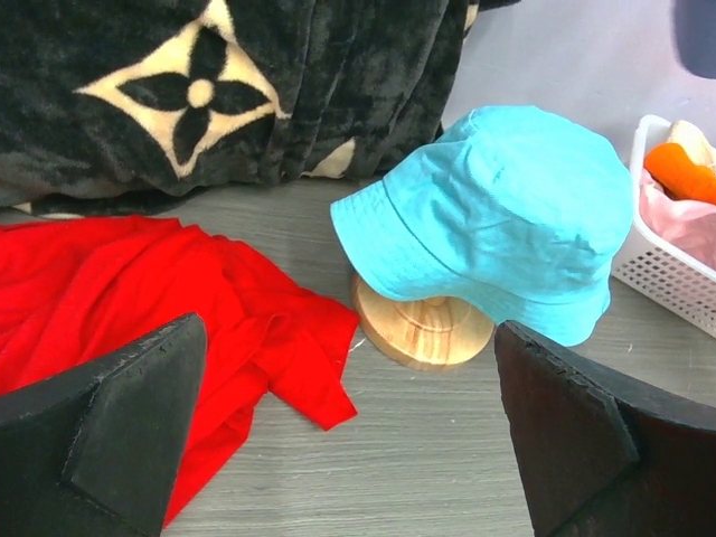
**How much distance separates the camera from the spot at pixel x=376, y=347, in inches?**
18.3 inches

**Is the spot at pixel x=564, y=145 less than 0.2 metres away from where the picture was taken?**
no

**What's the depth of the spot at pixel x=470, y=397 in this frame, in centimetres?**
46.8 centimetres

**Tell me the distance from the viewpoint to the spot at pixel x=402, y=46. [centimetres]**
40.3 centimetres

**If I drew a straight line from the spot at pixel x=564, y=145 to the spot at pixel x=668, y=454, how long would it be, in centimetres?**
29.7 centimetres

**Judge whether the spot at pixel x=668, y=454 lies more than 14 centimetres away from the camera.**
no

